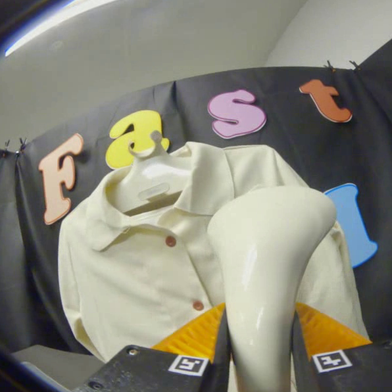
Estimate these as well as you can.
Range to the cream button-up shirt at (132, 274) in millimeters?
242
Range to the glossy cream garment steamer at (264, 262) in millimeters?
106
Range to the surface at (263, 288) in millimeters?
99
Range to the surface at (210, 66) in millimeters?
1721
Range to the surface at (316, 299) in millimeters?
204
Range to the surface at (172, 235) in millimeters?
245
